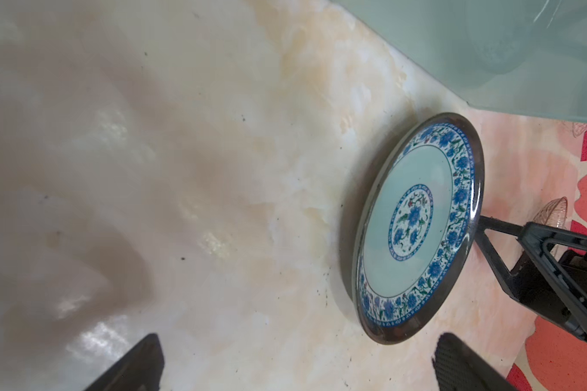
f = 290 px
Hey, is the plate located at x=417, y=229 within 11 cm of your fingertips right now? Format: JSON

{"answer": false}

